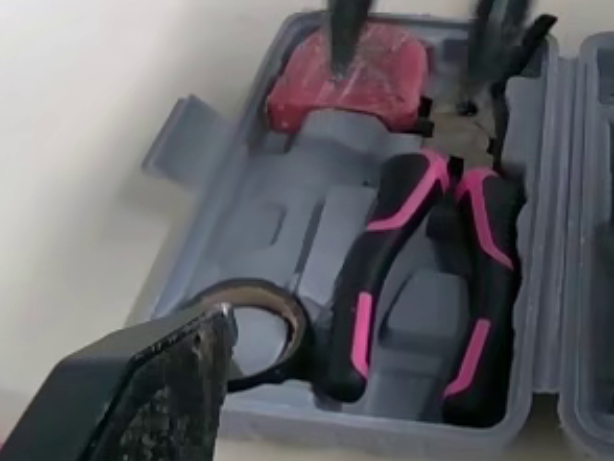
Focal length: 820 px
does the pliers located at (477, 309) exceed 18 inches in distance from the camera
Return JSON. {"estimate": false}
Can you tell how far the spot at pixel (51, 126) is from the camera (inches)? Return JSON. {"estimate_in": 14.5}
Let me know the depth of the spot at pixel (270, 374). I need it in inches. Return JSON. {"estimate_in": 9.7}
What's the depth to the spot at pixel (583, 307) (inches)? Return JSON. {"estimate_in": 9.5}
Between the spot at pixel (67, 395) and the spot at pixel (431, 263), what's closest to the camera? Return JSON. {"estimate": "spot at pixel (67, 395)"}
Distance of the spot at pixel (583, 307) relative to the spot at pixel (431, 263) (inches)? Return JSON. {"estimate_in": 2.1}
depth of the spot at pixel (408, 201)
I need it in inches. Return JSON. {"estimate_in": 10.9}
the spot at pixel (498, 201) further than 20 inches from cam
Return JSON. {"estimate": false}
